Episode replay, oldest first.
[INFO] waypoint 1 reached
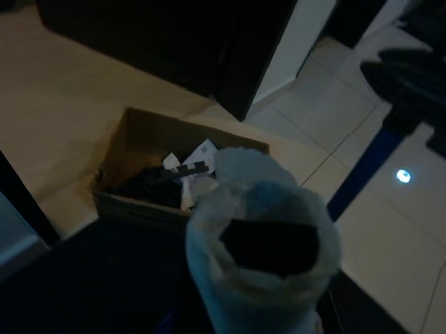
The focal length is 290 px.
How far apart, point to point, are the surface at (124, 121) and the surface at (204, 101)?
about 375 mm
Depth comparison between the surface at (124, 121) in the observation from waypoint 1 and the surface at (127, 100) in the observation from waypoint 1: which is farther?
the surface at (127, 100) in the observation from waypoint 1
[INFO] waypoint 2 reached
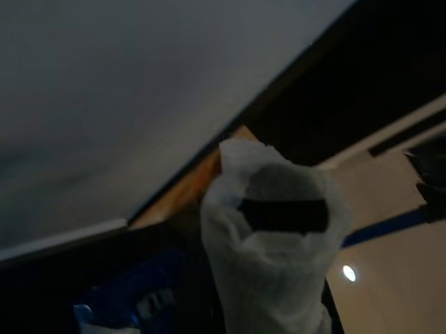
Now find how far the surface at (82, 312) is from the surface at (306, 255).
about 627 mm
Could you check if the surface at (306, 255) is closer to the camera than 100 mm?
yep
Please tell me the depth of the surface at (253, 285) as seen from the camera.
about 87 mm
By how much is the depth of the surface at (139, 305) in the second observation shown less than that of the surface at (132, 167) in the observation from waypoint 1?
193 mm
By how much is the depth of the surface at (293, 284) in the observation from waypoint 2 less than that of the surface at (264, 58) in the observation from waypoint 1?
791 mm
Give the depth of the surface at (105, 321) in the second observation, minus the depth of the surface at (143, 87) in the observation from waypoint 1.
-474 mm
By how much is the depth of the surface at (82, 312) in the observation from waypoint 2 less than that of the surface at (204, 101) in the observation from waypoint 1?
519 mm
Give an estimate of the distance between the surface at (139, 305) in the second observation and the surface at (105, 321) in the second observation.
about 80 mm
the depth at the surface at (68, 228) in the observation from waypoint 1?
about 693 mm
